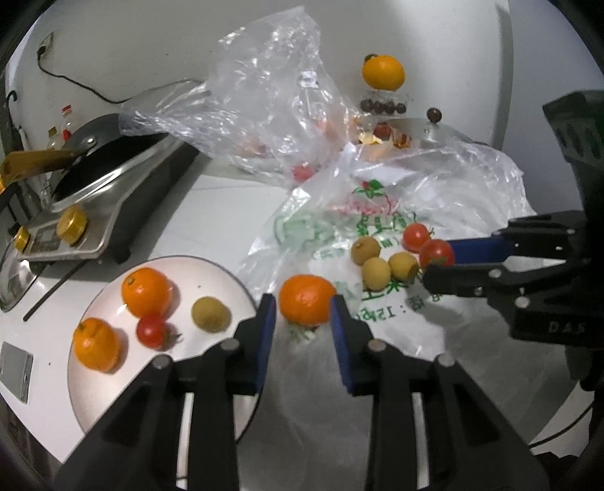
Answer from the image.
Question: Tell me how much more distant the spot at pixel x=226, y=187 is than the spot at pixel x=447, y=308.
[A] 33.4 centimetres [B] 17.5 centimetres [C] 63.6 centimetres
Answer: [B] 17.5 centimetres

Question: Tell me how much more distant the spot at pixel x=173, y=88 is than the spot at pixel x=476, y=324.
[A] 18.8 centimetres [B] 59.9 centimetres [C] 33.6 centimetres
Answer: [A] 18.8 centimetres

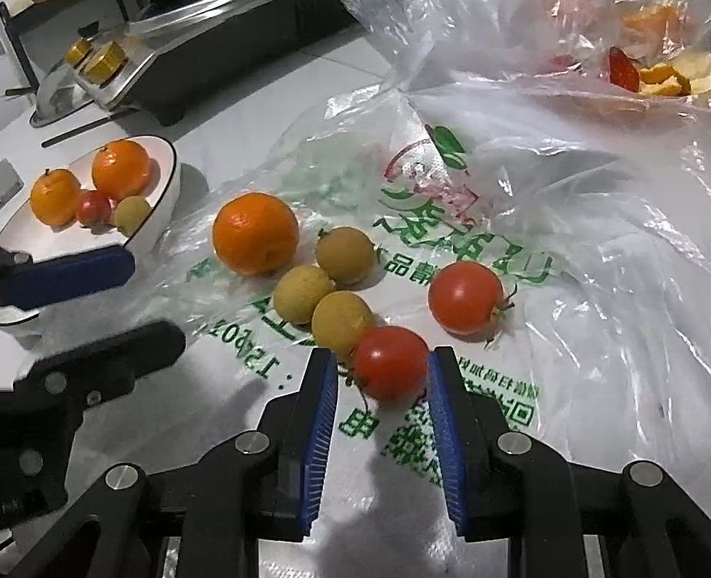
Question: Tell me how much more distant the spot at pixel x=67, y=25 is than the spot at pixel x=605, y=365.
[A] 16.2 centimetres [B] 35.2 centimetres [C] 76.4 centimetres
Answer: [C] 76.4 centimetres

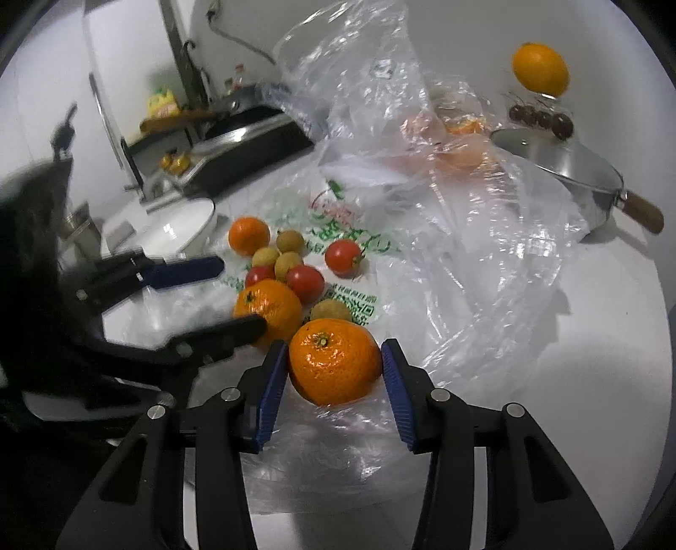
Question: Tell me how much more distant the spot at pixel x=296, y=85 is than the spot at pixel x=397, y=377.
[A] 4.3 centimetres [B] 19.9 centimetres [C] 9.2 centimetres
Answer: [B] 19.9 centimetres

